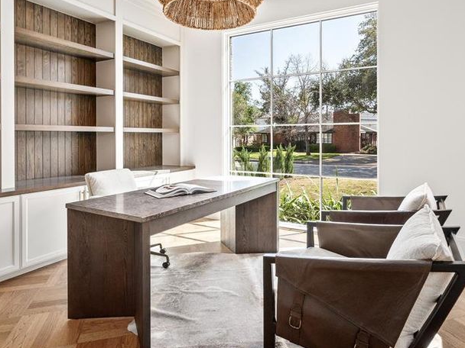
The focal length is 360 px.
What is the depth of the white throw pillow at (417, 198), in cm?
224.6
